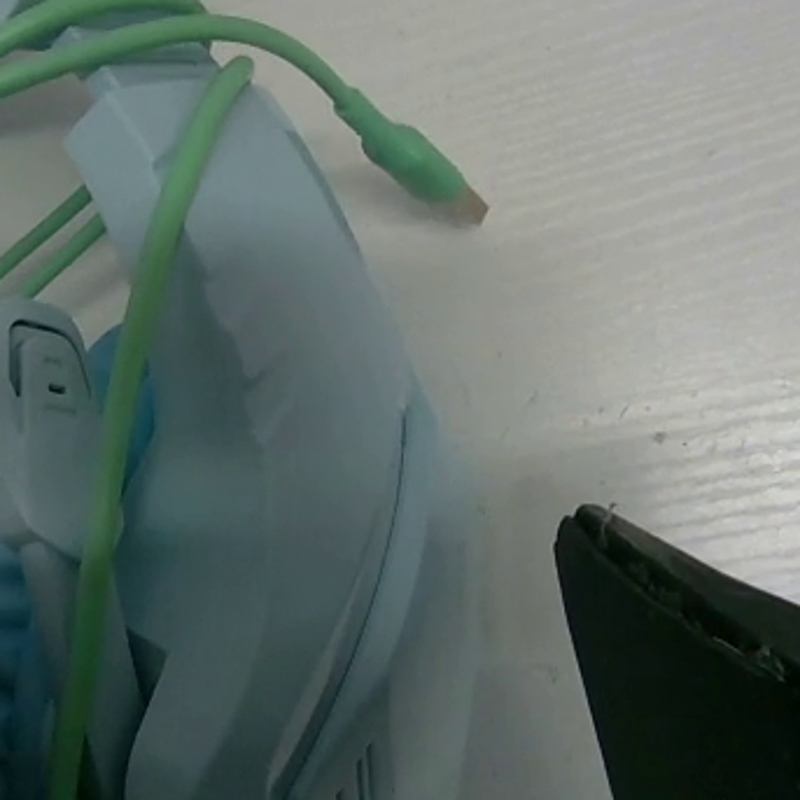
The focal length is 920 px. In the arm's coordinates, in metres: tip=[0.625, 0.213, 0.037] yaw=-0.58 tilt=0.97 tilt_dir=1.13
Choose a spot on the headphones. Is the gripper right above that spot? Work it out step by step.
Headphones: pixel (220, 658)
Going straight down, the gripper lands at: (295, 528)
Offset right in the picture ≈ 0.000 m
Offset up in the picture ≈ -0.013 m
Picture right, in the arm's axes = (cos(yaw), sin(yaw)) = (cos(-0.58), sin(-0.58)) = (0.836, -0.548)
Picture up, in the arm's axes = (-sin(yaw), cos(yaw)) = (0.548, 0.836)
Move = offset right × picture right + offset up × picture up = 0.000 × (0.836, -0.548) + (-0.013) × (0.548, 0.836) = (-0.007, -0.011) m
Target = tip + move = (0.625, 0.213) + (-0.007, -0.011) = (0.618, 0.202) m
Distance to move = √((-0.007)² + (-0.011)²) = 0.013 m
Lined up (within 0.02 m)? 0.013 < 0.02, so yes
